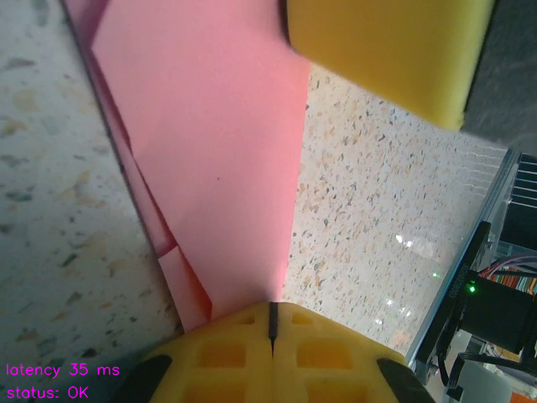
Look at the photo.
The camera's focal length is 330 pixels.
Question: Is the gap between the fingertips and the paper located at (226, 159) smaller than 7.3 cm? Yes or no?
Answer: Yes.

